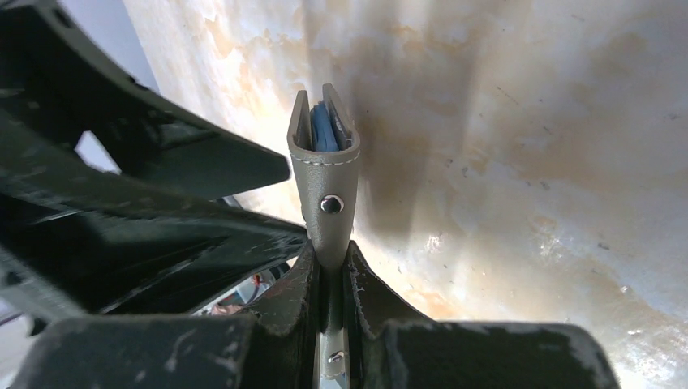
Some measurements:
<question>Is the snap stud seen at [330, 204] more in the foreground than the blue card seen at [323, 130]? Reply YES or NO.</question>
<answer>YES.</answer>
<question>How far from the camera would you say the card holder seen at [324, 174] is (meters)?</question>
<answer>0.098 m.</answer>
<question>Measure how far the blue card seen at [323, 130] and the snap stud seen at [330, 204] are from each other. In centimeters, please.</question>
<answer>3.2 cm.</answer>
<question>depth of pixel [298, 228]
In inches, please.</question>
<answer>5.7 in.</answer>
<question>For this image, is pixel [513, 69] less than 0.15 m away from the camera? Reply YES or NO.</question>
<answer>YES.</answer>
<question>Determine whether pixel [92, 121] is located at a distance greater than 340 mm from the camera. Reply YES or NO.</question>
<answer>NO.</answer>
